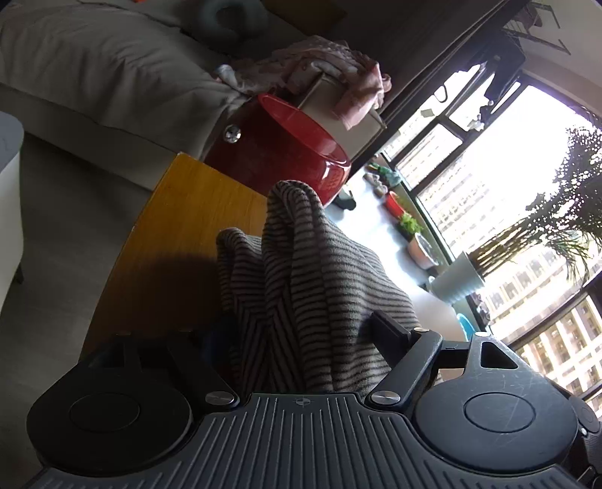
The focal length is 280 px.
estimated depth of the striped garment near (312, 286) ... 11.8 centimeters.
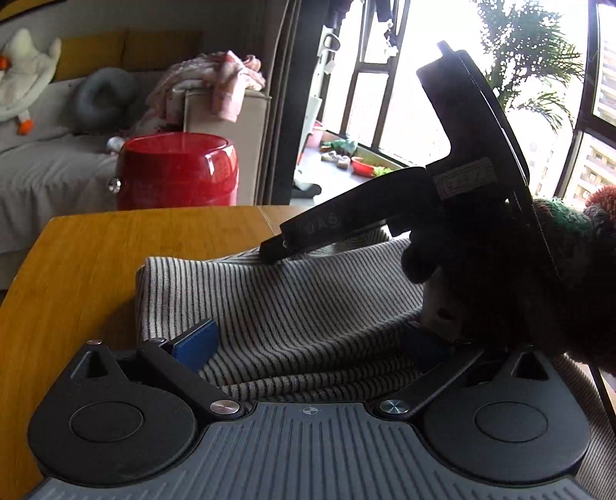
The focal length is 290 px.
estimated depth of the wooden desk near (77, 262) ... 19.4 centimeters.
